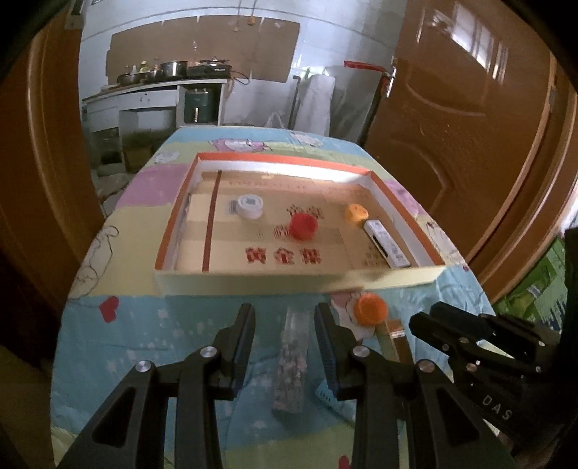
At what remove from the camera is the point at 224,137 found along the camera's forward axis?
45.1 cm

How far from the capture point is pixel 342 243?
0.248 m

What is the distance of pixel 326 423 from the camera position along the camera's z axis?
0.119 m

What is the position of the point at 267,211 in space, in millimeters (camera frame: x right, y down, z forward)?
(-22, -47, 259)

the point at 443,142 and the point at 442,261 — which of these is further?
the point at 443,142

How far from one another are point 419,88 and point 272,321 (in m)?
0.996

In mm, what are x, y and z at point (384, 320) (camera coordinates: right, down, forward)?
(86, 60, 175)

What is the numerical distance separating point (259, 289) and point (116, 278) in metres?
0.137

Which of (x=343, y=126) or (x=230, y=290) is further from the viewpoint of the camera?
(x=343, y=126)

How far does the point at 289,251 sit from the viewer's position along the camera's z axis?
225mm

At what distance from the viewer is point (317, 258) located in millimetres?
226

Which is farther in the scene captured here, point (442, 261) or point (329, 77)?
point (329, 77)

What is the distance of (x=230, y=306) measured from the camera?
17.3 centimetres

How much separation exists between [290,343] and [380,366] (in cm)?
8.5

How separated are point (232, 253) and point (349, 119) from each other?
1557 millimetres

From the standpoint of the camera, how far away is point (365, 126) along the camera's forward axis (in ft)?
3.461

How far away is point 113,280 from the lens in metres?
0.158
